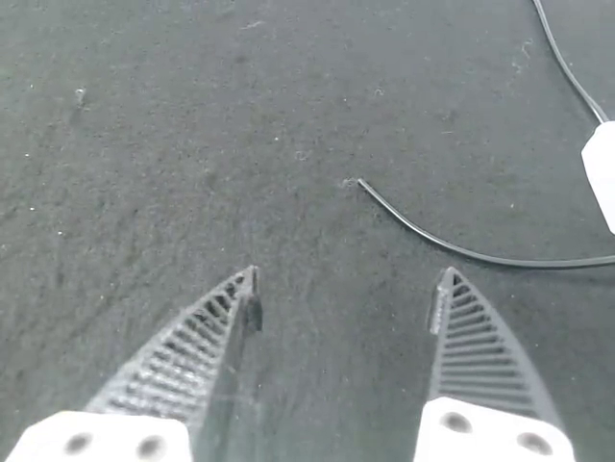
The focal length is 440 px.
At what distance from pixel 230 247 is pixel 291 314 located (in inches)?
1.80

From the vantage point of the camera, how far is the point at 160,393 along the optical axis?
0.286ft

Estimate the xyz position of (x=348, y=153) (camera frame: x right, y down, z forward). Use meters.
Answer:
(0.025, -0.038, 0.233)

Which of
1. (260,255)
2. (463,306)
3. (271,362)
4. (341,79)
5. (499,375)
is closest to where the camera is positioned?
(499,375)

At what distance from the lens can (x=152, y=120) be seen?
0.843ft

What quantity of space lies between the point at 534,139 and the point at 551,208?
4.2cm

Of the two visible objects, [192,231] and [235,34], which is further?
[235,34]

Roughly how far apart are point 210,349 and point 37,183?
19.5 cm

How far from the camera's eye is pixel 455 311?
112 millimetres

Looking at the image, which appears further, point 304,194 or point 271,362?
point 304,194

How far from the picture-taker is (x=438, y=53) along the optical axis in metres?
0.263

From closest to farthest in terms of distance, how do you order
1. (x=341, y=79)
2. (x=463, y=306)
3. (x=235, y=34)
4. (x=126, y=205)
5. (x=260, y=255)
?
1. (x=463, y=306)
2. (x=260, y=255)
3. (x=126, y=205)
4. (x=341, y=79)
5. (x=235, y=34)

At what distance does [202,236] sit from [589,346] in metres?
0.174

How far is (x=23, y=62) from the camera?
0.293m

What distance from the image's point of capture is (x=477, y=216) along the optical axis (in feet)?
0.681

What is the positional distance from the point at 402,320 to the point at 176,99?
0.602 ft

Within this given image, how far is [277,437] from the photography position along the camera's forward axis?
168 millimetres

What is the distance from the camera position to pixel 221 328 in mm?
106

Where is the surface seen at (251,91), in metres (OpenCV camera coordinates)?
(-0.030, -0.079, 0.262)

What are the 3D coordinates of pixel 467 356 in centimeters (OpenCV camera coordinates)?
(3.7, 2.9, 9.7)

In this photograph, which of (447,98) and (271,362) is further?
(447,98)

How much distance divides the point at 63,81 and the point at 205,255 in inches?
6.51

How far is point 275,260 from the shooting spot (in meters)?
0.205
